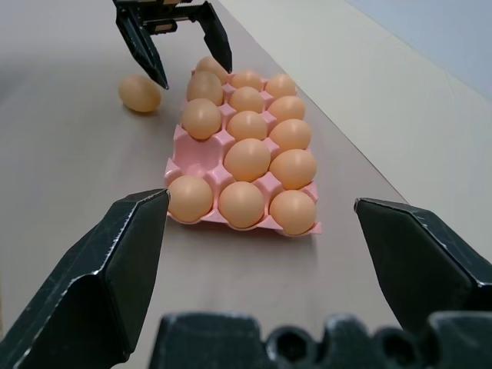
Question: Tell me the distance from the viewpoint to the egg at (294,167). (Unit: centimeters)
Answer: Looks like 27.3 centimetres.

Question: How much is the width of the egg at (294,167)? (Unit: centimeters)
Answer: Around 4.0 centimetres, I'd say.

